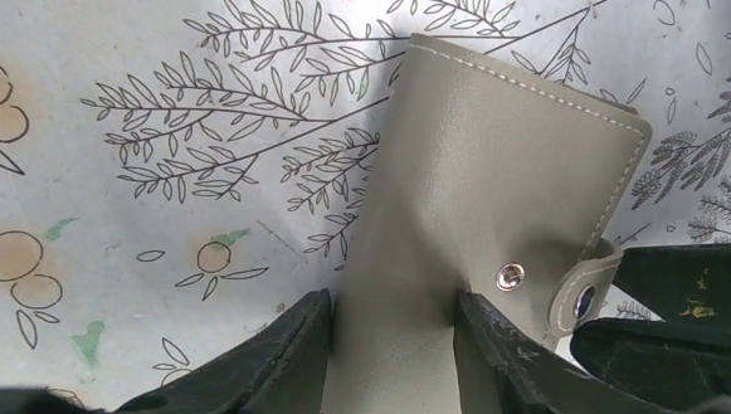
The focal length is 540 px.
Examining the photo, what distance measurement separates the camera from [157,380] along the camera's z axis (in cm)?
14.3

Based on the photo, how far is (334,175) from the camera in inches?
5.65

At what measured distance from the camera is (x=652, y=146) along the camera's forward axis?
17.6 cm

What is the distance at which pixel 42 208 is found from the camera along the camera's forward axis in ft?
0.406

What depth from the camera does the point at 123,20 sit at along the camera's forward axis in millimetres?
119

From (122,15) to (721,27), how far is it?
17.7cm

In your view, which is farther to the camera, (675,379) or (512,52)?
(512,52)

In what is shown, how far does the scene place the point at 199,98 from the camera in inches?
5.05

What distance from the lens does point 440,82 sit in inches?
4.98

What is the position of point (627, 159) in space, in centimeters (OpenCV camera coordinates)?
(7.3, -1.3, 14.7)

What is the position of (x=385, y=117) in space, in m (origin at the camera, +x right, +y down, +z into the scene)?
(0.006, -0.023, 0.143)

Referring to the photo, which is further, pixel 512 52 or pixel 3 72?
pixel 512 52

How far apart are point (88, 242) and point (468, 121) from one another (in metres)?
0.093

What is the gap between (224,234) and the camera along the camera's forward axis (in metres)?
0.138

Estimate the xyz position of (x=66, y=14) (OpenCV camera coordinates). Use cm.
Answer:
(-6.1, -3.9, 11.6)

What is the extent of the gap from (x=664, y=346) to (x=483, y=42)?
9.0 cm

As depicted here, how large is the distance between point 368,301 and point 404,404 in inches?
1.50

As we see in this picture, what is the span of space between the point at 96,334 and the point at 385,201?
0.078m

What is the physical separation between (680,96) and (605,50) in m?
0.037

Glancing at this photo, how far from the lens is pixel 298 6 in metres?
0.130
